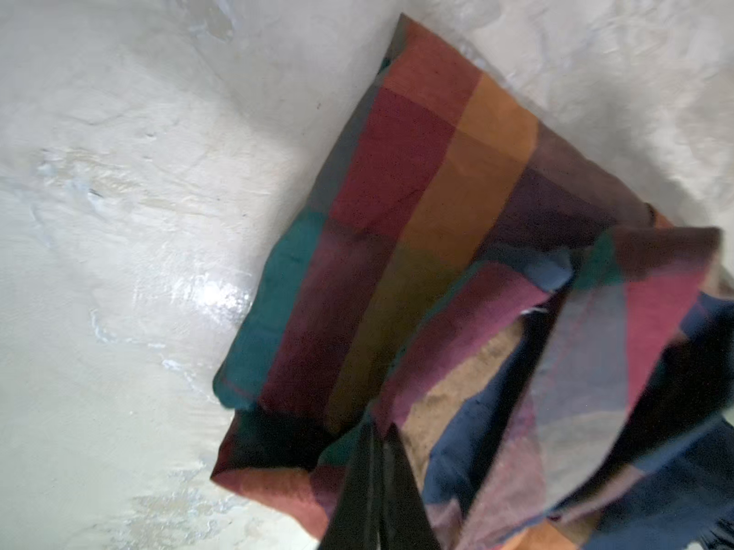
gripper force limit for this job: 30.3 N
At what distance from the camera does the spot at pixel (426, 28) appear in millimetres?
=> 123
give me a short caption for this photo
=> a gripper reaches into a crumpled, colorful checked cloth on a pale, shiny surface.
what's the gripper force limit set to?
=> 30.3 N
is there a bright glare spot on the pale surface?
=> yes, on the left side
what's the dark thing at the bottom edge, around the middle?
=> the gripper's fingers
